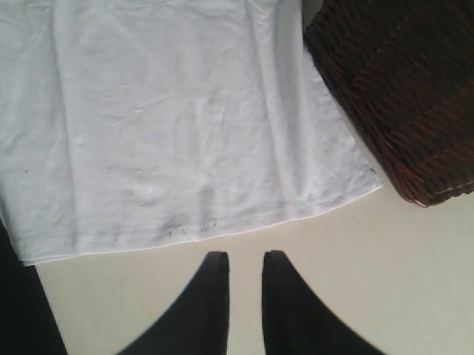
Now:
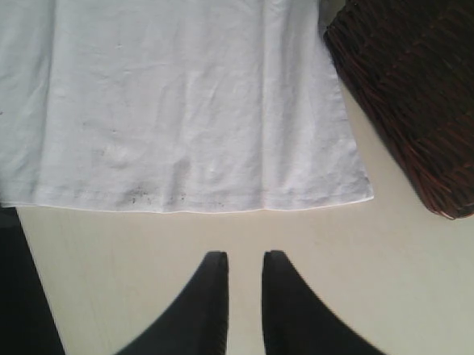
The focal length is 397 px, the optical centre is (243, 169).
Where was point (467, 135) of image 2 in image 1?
[435, 128]
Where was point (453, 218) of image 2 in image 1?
[426, 206]
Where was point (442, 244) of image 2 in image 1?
[417, 231]
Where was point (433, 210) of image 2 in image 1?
[407, 199]
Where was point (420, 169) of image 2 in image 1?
[394, 161]
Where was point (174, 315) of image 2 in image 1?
on the gripper
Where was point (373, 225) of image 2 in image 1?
[352, 215]
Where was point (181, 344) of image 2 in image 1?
on the gripper
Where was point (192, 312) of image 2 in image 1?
on the gripper
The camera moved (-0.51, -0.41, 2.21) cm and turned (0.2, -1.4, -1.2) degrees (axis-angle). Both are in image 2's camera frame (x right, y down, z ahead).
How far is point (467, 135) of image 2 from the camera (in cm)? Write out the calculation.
Match in image 1: (435, 128)
Lens distortion: small
With the camera's turn undone = (435, 128) rotated by (-0.2, 1.4, 1.2) degrees = (448, 133)
Disparity in x = 448 − 467 = -19 px
Pixels from centre = 448 − 243 = 205 px
Depth = (focal length × move right − pixels from centre × move ahead) ÷ disparity = (397 × (-0.51) − 205 × 2.21) ÷ (-19) = (-202.47 − 453.05) ÷ (-19) = -655.52 ÷ (-19) = 34.5 cm
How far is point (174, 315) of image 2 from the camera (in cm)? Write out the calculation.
Match in image 1: it moves with the camera, so can't triangulate
Estimated depth ≈ 8.1 cm
